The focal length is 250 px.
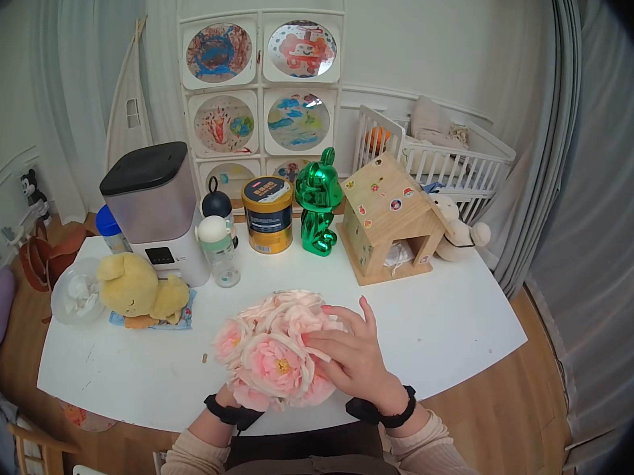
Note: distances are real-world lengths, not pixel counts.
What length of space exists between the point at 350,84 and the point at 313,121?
0.350 metres

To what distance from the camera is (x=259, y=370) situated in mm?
242

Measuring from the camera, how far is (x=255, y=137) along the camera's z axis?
4.925ft

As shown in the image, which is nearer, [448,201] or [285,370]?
[285,370]

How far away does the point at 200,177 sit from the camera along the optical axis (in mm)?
1652

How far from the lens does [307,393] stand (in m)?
0.260

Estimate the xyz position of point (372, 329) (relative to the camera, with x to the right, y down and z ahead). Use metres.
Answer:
(0.071, 0.117, 0.296)

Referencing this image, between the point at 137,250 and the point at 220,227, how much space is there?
21.6 cm

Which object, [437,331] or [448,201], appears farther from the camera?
[448,201]

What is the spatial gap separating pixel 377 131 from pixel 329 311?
4.586 ft

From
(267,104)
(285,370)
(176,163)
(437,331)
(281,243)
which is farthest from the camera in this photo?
(267,104)

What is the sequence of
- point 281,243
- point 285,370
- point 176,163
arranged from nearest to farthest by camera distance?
1. point 285,370
2. point 176,163
3. point 281,243

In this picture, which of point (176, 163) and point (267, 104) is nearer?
point (176, 163)

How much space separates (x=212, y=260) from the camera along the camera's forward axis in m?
0.523

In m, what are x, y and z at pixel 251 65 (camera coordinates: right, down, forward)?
(-0.368, -1.004, 1.156)

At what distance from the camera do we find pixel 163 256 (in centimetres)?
46.8

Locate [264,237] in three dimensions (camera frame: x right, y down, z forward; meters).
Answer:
(-0.137, 0.001, 0.632)

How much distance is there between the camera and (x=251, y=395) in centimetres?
25.4

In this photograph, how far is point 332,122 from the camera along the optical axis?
1.517 m

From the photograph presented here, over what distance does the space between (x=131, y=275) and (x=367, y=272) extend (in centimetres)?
53.5

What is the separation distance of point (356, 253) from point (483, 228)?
1.284ft

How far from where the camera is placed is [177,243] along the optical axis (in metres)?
0.464

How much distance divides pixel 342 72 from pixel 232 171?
1.041 meters
